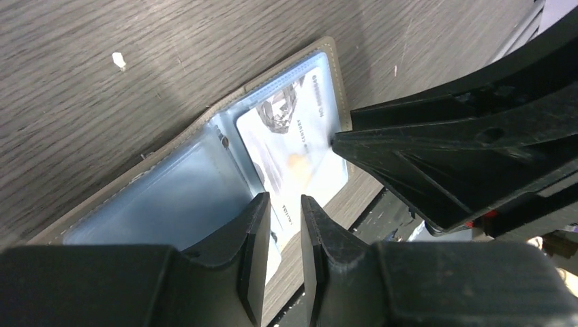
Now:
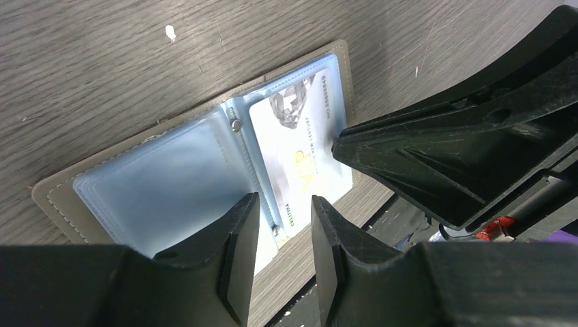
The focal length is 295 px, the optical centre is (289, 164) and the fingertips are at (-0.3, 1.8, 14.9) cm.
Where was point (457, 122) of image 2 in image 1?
[450, 135]
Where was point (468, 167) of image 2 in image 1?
[460, 175]
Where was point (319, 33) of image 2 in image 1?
[291, 41]
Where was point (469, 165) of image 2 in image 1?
[461, 173]
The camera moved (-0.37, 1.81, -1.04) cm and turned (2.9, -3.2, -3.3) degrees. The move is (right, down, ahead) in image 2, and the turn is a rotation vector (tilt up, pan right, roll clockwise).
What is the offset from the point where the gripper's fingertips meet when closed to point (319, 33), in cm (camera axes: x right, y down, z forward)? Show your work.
Same point in image 1: (291, 41)
Lens distortion: small
Without the rotation = (291, 41) rotated by (-2.9, 3.2, 3.3) degrees = (314, 59)
Shift in y = 59 − 33 = 26 px
Pixels from centre = 59 − 164 = -105 px
Depth = (focal length × move down − pixels from centre × move ahead) ÷ shift = (295 × 1.81 − (-105) × (-1.04)) ÷ 26 = (533.95 − 109.2) ÷ 26 = 424.75 ÷ 26 = 16.3 cm
Right of the camera = (x − centre x) × depth ÷ focal length = (319 − 289) × 16.3 ÷ 295 = 1.7 cm
Down from the camera = (y − centre y) × depth ÷ focal length = (33 − 164) × 16.3 ÷ 295 = -7.2 cm
From the fingertips = (right, down, depth) − fingertips = (1.7, -7.2, 16.3) − (-0.3, 1.8, 14.9) = (2.0, -9.0, 1.4) cm
Between the fingers? no
